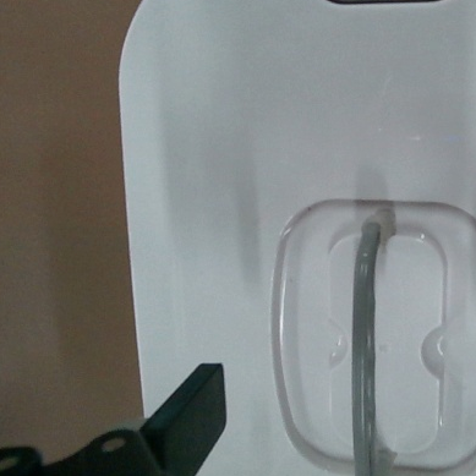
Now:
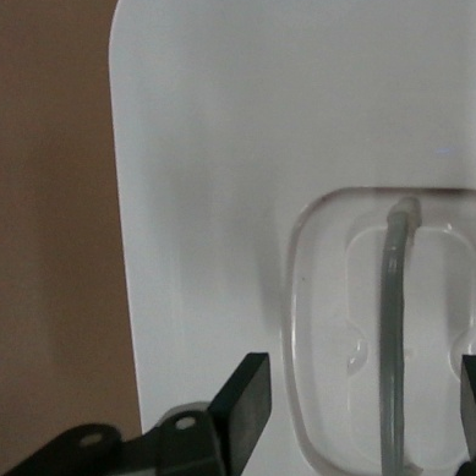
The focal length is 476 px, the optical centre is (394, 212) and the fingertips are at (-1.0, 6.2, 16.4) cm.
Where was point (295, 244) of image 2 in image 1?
[283, 248]
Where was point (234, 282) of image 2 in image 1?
[229, 281]
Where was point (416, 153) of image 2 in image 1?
[392, 170]
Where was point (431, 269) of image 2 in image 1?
[403, 274]
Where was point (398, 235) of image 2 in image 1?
[370, 243]
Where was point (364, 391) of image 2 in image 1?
[344, 382]
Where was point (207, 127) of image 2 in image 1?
[205, 141]
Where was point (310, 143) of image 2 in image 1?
[297, 159]
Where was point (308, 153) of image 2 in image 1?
[296, 168]
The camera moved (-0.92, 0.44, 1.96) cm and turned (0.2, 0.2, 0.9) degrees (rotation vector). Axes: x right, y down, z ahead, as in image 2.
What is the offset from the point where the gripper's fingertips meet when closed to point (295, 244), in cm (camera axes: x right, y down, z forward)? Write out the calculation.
Same point in image 1: (283, 248)
Lens distortion: small
Corrected for the turn = (283, 248) rotated by (-0.2, -0.2, -0.9) degrees = (282, 251)
Disparity in x = 282 - 295 = -13 px
Pixels from centre = 282 - 394 = -112 px
Depth = (focal length · move right - pixels from centre · move ahead) / disparity = (476 · (-0.92) - (-112) · 1.96) / (-13) = (-437.92 - (-219.52)) / (-13) = -218.4 / (-13) = 16.8 cm
Right of the camera = (x - centre x) · depth / focal length = (295 - 394) · 16.8 / 476 = -3.5 cm
Down from the camera = (y - centre y) · depth / focal length = (244 - 212) · 16.8 / 476 = 1.1 cm
Offset = (right, down, depth) - fingertips = (-3.5, 1.1, 16.8) - (-1.0, 6.2, 16.4) = (-2.5, -5.1, 0.4) cm
Between the fingers? no
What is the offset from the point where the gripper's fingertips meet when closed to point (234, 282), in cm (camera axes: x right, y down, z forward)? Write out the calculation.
Same point in image 1: (229, 281)
Lens distortion: small
Corrected for the turn = (229, 281) rotated by (-0.2, -0.2, -0.9) degrees = (228, 285)
Disparity in x = 228 - 234 = -6 px, too small to triangulate
Depth by eye ≈ 17.8 cm
Right of the camera = (x - centre x) · depth / focal length = (234 - 394) · 17.8 / 476 = -6.0 cm
Down from the camera = (y - centre y) · depth / focal length = (282 - 212) · 17.8 / 476 = 2.6 cm
Offset = (right, down, depth) - fingertips = (-6.0, 2.6, 17.8) - (-1.0, 6.2, 16.4) = (-5.0, -3.6, 1.4) cm
Between the fingers? no
